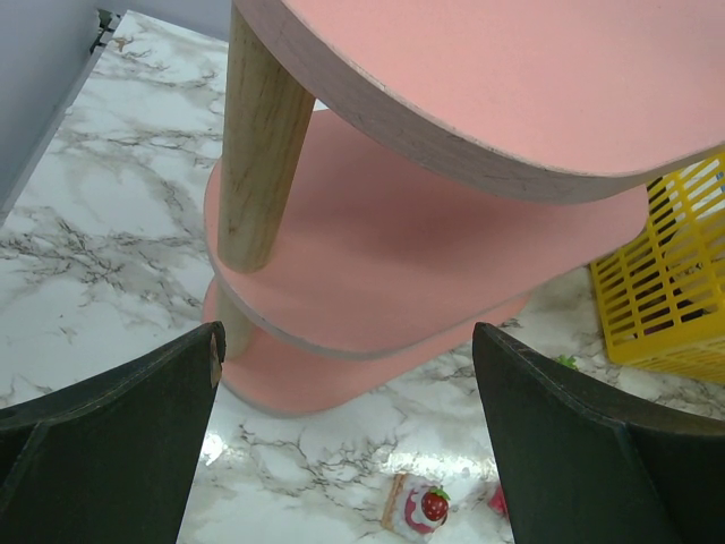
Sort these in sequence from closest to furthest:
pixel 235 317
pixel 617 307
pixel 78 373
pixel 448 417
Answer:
pixel 235 317 → pixel 78 373 → pixel 448 417 → pixel 617 307

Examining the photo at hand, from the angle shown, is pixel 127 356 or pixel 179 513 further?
pixel 127 356

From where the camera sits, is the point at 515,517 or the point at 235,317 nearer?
the point at 515,517

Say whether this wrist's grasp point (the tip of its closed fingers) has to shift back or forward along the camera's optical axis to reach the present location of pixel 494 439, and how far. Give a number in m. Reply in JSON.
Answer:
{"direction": "back", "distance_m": 0.024}

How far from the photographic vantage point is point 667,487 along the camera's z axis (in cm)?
5.4

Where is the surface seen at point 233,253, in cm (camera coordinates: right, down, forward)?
(-6.8, -1.2, 22.9)

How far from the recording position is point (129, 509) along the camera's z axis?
0.092 meters

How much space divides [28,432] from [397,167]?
0.924 feet

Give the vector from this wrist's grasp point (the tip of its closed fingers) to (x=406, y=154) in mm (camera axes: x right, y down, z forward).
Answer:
(17, -49, -38)

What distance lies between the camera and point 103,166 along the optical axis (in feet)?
1.504

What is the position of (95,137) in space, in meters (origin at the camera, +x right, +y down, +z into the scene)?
(-0.289, -0.149, 0.470)

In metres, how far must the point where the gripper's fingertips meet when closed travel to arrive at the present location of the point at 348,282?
0.114

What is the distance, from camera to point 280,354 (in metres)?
0.400

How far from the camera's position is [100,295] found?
40.2 cm

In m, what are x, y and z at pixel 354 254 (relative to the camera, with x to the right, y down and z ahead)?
(-0.007, -0.014, 0.273)

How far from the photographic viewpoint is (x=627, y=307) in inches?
20.90

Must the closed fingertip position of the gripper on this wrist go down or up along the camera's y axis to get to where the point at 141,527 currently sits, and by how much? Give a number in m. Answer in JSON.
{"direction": "down", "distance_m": 0.036}

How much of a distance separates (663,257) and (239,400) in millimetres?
474

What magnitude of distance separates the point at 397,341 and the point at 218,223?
121 mm

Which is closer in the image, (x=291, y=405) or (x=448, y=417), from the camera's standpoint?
(x=291, y=405)

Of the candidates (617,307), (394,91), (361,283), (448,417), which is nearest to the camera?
(394,91)

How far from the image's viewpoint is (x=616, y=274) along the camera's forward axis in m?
0.559

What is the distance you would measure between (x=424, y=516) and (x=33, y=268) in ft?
1.311

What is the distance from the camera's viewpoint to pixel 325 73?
10.3cm

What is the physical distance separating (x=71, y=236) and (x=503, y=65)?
0.437 metres

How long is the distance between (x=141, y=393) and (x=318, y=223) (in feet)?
0.621

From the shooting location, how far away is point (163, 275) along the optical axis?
42.8cm
